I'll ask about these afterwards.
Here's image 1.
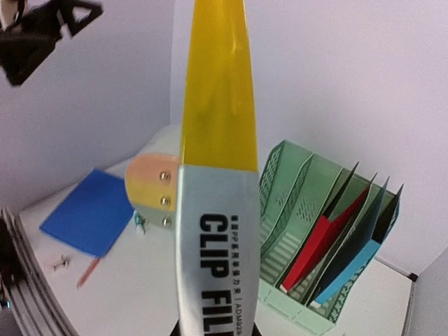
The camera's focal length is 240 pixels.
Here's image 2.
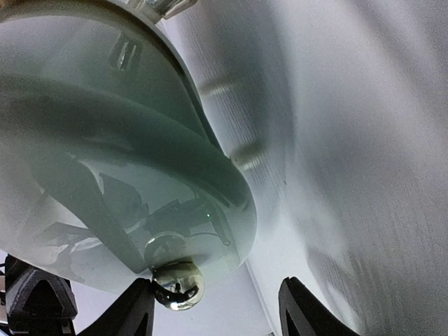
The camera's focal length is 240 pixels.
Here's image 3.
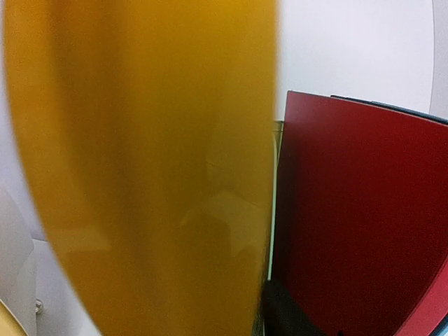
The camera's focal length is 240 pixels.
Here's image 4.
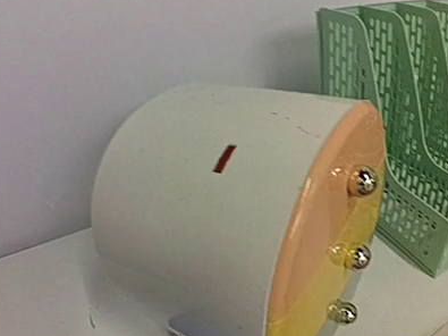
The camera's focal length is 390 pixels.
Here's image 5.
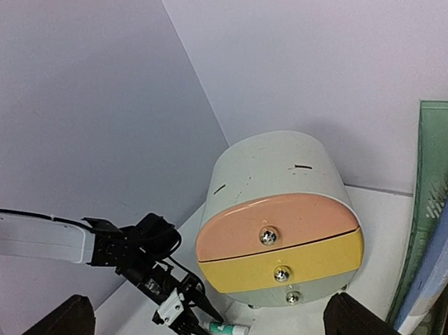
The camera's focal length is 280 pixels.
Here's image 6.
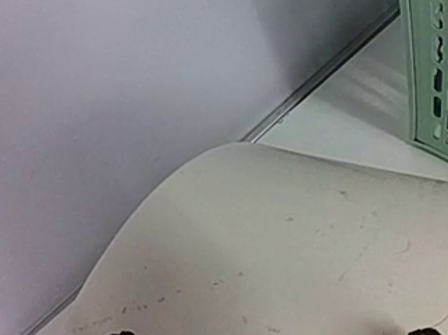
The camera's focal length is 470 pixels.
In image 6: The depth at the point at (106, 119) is 37.3 centimetres.
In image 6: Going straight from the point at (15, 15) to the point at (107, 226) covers 22.5 centimetres.
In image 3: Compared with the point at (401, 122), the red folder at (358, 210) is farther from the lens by 2.9 centimetres.
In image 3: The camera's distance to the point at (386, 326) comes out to 6.6 centimetres.
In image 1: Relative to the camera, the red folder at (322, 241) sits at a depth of 34.4 centimetres.
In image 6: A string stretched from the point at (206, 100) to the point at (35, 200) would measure 17.5 centimetres.
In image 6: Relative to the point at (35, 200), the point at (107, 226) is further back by 6.6 centimetres.
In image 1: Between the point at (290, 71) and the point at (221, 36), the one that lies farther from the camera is the point at (290, 71).
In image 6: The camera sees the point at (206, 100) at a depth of 42.5 centimetres.
